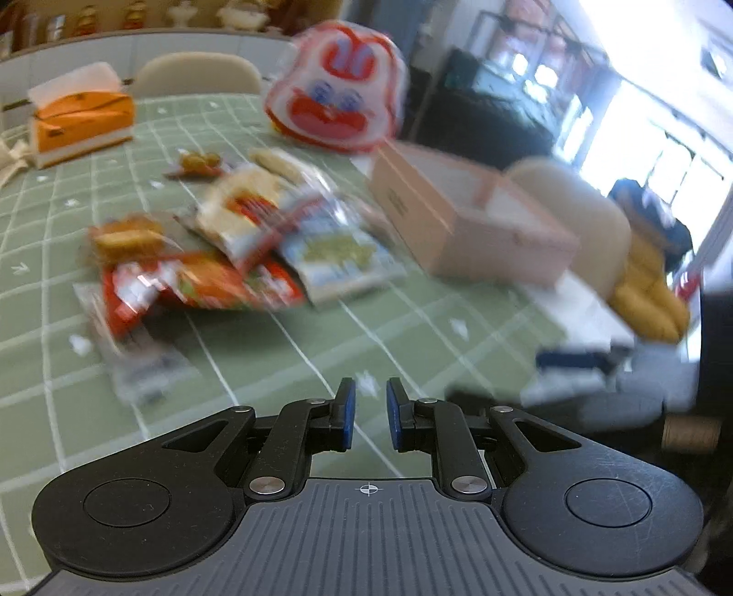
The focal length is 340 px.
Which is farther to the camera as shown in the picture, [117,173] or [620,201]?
[620,201]

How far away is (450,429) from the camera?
0.272ft

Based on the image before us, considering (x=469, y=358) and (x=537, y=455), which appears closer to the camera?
(x=537, y=455)

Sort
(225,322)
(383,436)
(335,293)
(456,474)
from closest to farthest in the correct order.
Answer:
(456,474), (383,436), (225,322), (335,293)

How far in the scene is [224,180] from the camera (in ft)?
0.874

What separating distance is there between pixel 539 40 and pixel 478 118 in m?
1.618

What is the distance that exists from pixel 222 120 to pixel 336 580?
62.8 centimetres

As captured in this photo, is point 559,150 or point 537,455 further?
point 559,150

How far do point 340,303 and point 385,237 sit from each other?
10.3 cm

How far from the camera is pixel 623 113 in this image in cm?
283.4

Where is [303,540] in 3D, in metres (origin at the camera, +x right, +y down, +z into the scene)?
(-0.010, 0.038, 0.045)

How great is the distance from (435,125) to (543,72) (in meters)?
1.691

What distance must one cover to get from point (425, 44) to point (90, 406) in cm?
268.8

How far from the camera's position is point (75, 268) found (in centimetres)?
18.3

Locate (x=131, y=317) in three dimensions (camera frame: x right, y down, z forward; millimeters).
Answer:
(-125, 7, 151)

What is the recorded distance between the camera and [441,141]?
85.89 inches

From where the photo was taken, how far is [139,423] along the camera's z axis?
0.132 metres

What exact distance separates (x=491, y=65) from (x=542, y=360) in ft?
8.193

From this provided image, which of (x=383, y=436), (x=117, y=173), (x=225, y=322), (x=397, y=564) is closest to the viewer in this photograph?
(x=397, y=564)

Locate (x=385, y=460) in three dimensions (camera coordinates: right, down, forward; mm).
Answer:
(9, 81, 164)

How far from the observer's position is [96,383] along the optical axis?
0.446 ft

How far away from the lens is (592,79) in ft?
8.941

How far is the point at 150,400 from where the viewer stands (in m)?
0.143
